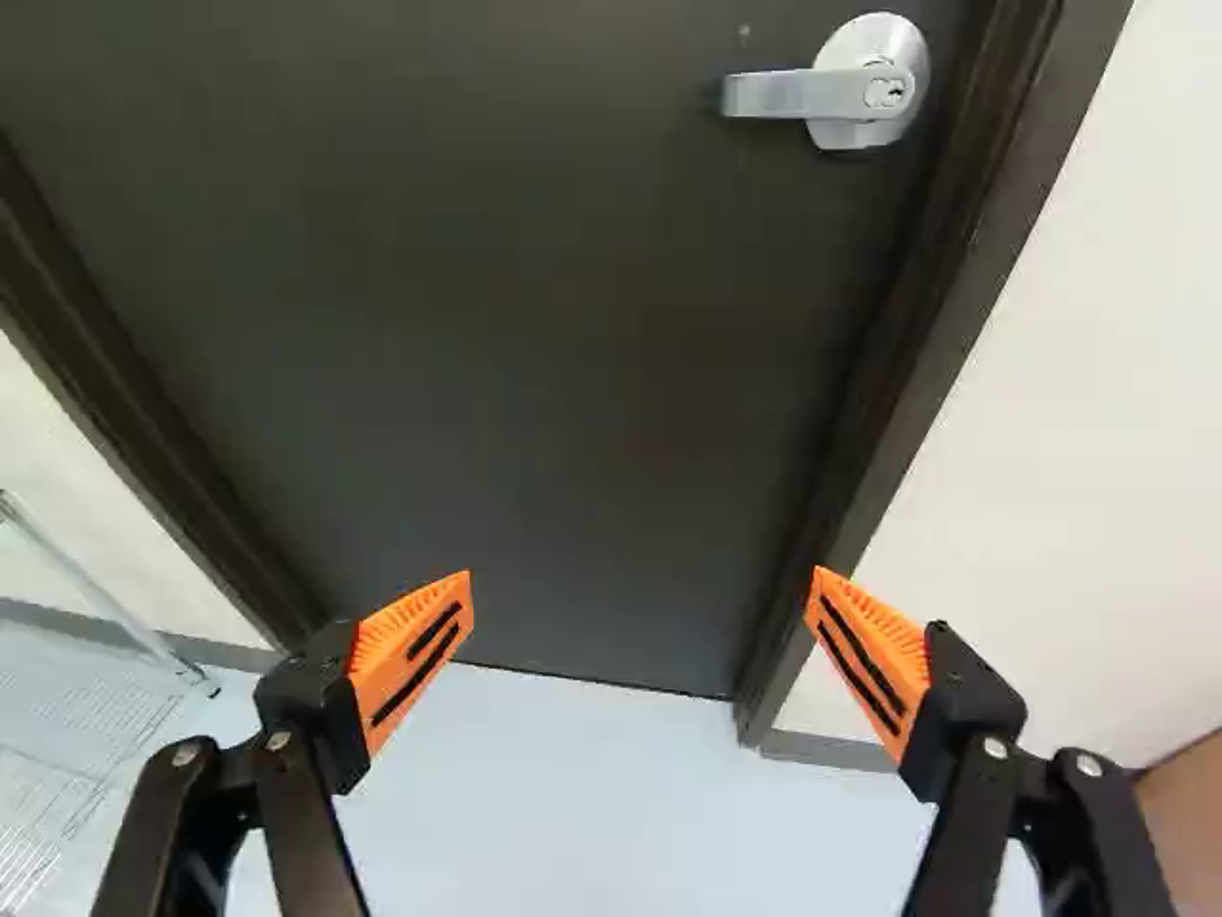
**Can u tell how long the silver metal lever handle at x=881, y=90 is**
123 mm

**What's the depth to the silver metal lever handle at x=881, y=90?**
280 mm

